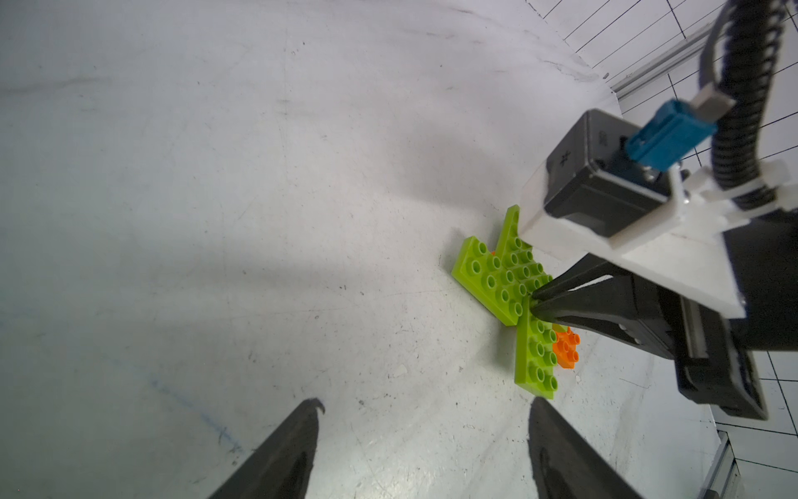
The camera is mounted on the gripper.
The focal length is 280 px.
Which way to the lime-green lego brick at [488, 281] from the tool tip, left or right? Confirmed: right.
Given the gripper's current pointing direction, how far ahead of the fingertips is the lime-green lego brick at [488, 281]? 104 millimeters more.
